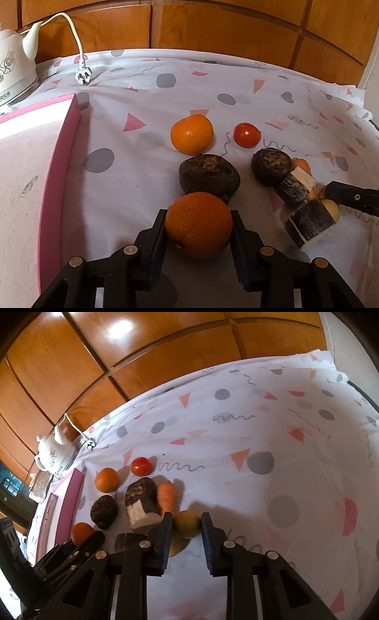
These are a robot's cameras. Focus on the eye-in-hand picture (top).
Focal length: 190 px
Please tell me the depth of the red tomato located at (x=247, y=135) as seen from the camera.
A: 0.35 meters
B: 0.19 meters

B

What's the range from the camera to the spot at (x=210, y=214)?
A: 0.04 meters
B: 0.09 meters
C: 0.02 meters

B

Distance between the spot at (x=41, y=136) and the red tomato located at (x=247, y=135) please
A: 0.11 meters
B: 0.51 meters
C: 0.05 meters
D: 0.24 meters

D

Estimate the real-world distance between the spot at (x=210, y=214) and the spot at (x=68, y=218).
A: 0.15 meters
B: 0.10 meters

B

Estimate the distance between the camera and the spot at (x=42, y=206).
A: 0.02 meters
B: 0.05 meters
C: 0.03 meters
D: 0.08 meters

D

